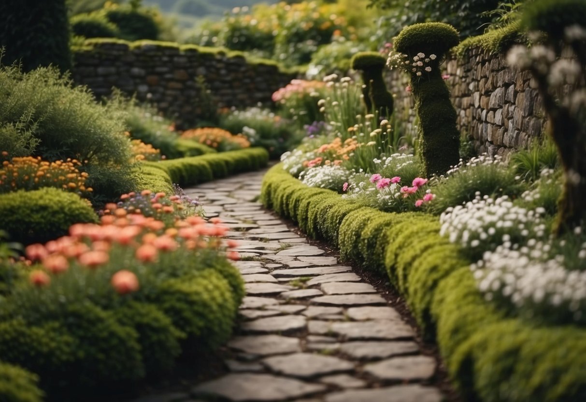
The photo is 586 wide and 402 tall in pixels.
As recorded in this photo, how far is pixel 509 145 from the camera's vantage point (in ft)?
21.0

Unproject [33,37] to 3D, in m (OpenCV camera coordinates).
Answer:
(-4.52, -2.84, 11.62)

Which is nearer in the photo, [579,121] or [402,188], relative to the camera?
[579,121]

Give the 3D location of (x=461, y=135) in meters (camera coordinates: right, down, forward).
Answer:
(1.98, -0.78, 7.87)

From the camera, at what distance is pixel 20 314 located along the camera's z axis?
11.9ft

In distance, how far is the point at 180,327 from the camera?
3795 millimetres

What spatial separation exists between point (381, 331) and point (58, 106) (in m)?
5.01

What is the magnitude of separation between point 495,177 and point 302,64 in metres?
13.0

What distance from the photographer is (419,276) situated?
4250 mm

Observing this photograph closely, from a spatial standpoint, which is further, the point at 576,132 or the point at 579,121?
the point at 579,121

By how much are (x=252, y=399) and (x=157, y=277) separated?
99 centimetres

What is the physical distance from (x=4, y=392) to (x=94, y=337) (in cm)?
53

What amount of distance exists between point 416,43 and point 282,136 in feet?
27.7

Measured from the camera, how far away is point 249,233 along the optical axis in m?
7.54

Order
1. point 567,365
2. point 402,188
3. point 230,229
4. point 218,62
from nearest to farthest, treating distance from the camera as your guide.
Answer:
point 567,365 < point 402,188 < point 230,229 < point 218,62

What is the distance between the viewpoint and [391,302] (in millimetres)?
4961

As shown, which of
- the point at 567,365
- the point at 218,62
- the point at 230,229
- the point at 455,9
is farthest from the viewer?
the point at 218,62

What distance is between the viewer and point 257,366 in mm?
3836

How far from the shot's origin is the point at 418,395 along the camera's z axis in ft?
11.0

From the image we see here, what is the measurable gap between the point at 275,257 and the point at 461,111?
3189 millimetres

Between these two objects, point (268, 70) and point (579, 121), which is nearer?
point (579, 121)

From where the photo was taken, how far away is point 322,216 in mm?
6859

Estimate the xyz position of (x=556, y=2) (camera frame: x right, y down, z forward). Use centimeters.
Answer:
(157, -118, 397)
